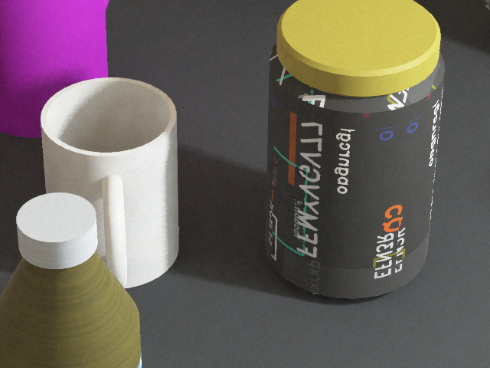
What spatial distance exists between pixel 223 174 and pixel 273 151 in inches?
4.59

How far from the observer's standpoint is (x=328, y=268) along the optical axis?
0.87 meters

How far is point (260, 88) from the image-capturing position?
103.4 centimetres

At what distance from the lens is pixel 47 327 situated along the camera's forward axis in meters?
0.66

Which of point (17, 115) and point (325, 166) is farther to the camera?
point (17, 115)

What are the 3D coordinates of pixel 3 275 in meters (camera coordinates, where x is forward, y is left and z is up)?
(0.897, 0.124, -0.047)

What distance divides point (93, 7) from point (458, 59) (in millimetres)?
236

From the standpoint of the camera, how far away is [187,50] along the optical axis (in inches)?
41.93

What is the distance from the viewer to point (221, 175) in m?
0.97

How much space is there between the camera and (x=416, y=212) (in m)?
0.86

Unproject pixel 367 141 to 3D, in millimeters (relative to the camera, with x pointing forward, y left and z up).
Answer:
(817, -57, 20)

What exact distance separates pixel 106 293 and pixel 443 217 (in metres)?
0.31

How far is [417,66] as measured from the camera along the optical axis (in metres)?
0.81

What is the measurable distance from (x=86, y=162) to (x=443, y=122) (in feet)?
0.84

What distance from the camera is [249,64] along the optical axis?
3.457 ft

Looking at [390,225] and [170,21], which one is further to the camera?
[170,21]

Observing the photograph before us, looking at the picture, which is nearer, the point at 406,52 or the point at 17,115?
the point at 406,52

